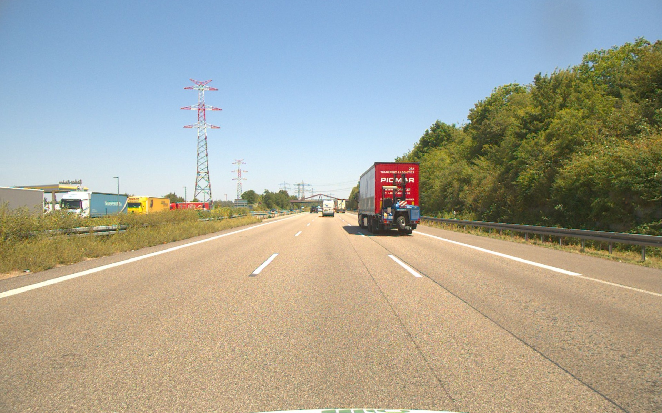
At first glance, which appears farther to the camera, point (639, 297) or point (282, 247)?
point (282, 247)

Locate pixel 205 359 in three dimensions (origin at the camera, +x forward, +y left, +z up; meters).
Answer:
(5.56, 1.31, -1.49)

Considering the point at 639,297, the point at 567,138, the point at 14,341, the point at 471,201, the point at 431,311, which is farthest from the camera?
the point at 471,201

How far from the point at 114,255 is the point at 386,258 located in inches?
331

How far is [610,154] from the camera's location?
24109 mm

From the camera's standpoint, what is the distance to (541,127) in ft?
125

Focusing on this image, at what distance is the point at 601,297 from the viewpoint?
9675mm

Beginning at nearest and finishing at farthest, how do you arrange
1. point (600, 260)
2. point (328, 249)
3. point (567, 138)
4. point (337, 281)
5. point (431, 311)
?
point (431, 311) < point (337, 281) < point (600, 260) < point (328, 249) < point (567, 138)

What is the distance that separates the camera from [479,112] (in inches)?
2322

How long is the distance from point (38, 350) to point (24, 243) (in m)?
9.60

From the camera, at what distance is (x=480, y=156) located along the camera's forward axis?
168ft

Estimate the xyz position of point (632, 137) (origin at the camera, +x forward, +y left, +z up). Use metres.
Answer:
(24.00, -12.77, 2.72)

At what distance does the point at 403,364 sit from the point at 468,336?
5.66 ft

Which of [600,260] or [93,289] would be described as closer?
[93,289]

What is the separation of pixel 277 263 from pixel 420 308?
7.26 metres

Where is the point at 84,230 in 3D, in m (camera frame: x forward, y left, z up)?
(17.07, 7.71, -0.78)

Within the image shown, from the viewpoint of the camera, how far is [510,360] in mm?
5647

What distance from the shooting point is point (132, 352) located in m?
5.82

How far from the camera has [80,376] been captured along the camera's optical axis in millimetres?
5039

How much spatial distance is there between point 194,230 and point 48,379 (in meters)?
23.7

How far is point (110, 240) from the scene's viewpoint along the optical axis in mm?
18883

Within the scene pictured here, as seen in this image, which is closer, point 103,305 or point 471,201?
point 103,305

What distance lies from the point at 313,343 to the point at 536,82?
37.8 m
